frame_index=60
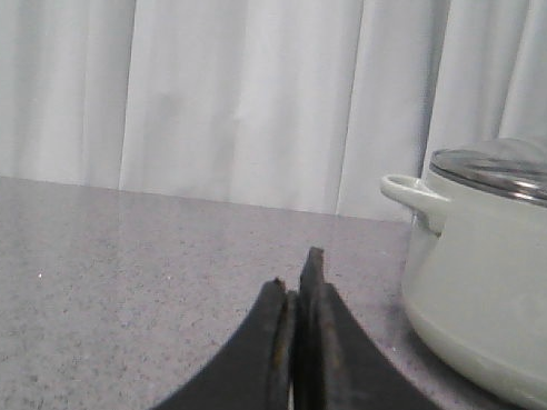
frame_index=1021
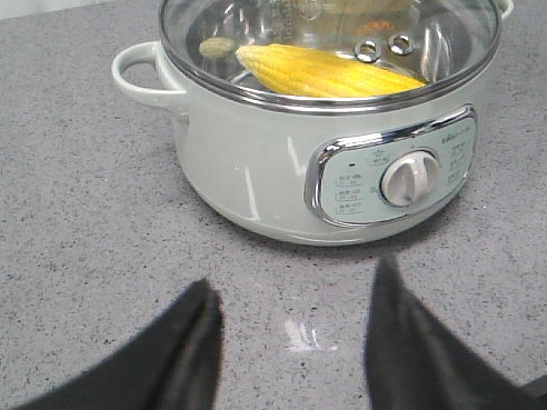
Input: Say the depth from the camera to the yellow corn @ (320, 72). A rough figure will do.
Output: 41 cm
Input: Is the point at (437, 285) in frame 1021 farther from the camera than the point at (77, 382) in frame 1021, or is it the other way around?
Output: The point at (437, 285) in frame 1021
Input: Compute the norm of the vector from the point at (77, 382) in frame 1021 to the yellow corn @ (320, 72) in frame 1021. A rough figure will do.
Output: 36 cm
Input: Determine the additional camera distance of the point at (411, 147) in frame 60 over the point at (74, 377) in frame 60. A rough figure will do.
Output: 44 cm
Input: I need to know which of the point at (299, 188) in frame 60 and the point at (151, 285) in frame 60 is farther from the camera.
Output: The point at (299, 188) in frame 60
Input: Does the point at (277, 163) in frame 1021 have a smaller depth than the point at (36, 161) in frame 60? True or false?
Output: True
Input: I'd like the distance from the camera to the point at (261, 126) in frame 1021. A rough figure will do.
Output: 32 cm
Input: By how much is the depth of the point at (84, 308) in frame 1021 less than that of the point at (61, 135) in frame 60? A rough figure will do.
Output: 41 cm
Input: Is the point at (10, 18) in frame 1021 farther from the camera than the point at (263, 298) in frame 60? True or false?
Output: True
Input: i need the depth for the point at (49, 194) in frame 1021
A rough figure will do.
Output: 47 cm
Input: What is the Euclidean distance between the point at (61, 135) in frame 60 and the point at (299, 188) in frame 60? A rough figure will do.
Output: 35 cm
